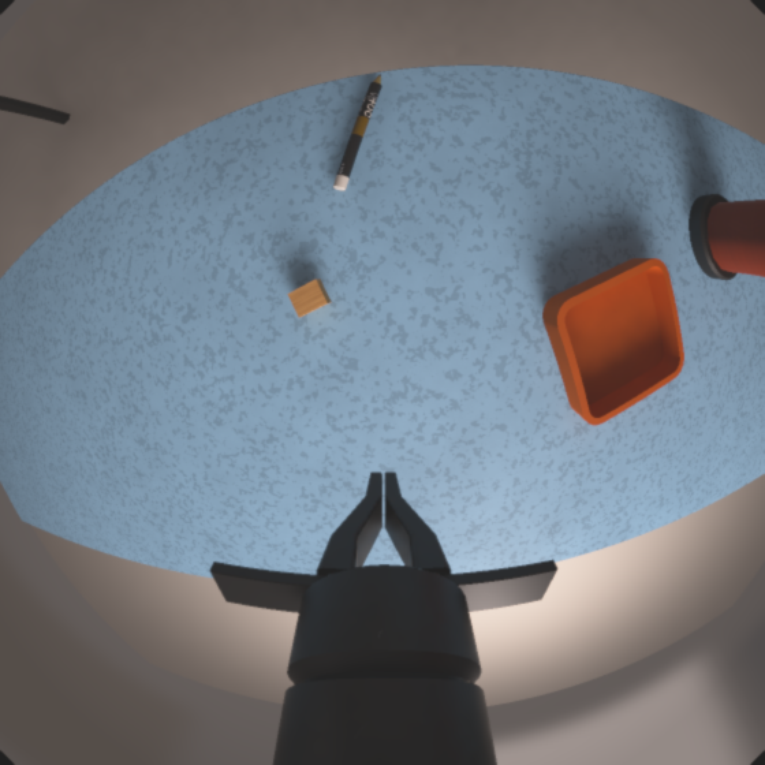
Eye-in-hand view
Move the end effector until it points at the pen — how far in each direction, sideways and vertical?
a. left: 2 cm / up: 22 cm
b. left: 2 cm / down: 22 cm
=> a. left: 2 cm / up: 22 cm
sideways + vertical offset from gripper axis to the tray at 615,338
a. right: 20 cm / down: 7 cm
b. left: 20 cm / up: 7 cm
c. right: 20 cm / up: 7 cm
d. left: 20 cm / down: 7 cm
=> c. right: 20 cm / up: 7 cm
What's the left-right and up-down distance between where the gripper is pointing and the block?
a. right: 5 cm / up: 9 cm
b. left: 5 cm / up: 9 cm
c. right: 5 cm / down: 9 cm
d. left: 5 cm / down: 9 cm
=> b. left: 5 cm / up: 9 cm
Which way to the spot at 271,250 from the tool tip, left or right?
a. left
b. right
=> a. left
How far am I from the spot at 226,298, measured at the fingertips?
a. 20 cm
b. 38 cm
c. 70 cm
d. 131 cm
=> a. 20 cm
